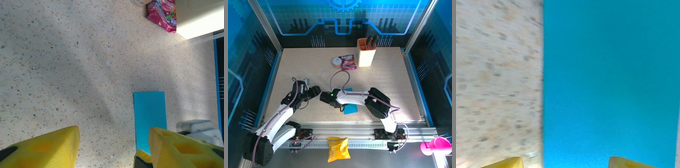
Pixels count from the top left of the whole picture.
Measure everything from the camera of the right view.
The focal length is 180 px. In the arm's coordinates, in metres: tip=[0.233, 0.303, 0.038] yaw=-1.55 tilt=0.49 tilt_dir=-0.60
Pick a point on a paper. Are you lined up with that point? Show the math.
Paper: pixel (611, 93)
Where the gripper would land: (554, 150)
Error right in the image ≈ 0.040 m
Error up in the image ≈ 0.036 m
Image right, in the arm's axes = (cos(yaw), sin(yaw)) = (cos(-1.55), sin(-1.55)) = (0.021, -1.000)
Image up, in the arm's axes = (-sin(yaw), cos(yaw)) = (1.000, 0.021)
Move = error right * image right + error up * image up = 0.040 * (0.021, -1.000) + 0.036 * (1.000, 0.021) = (0.037, -0.039) m
New position = tip + move = (0.233, 0.303) + (0.037, -0.039) = (0.270, 0.264) m
Length of the move = sqrt(0.037^2 + (-0.039)^2) = 0.054 m
Lined up (within 0.02 m)? 0.054 >= 0.02, so no
